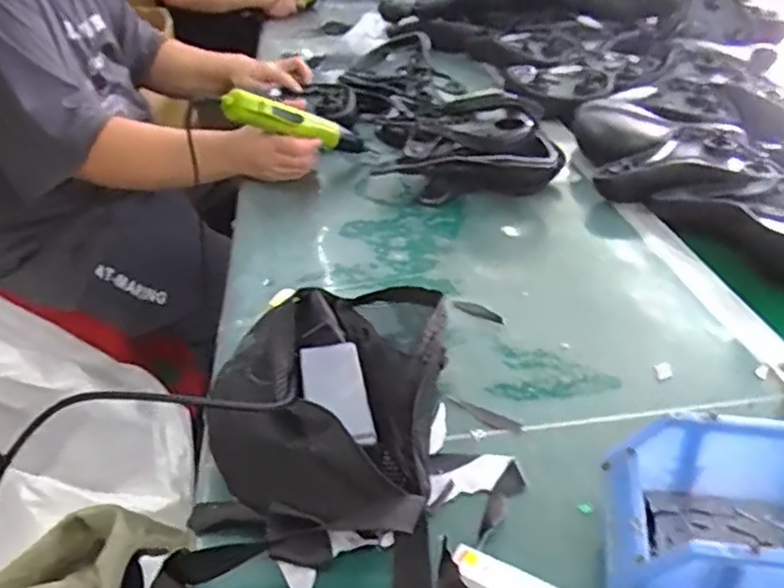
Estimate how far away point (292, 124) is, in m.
0.99
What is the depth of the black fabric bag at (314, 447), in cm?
55.4
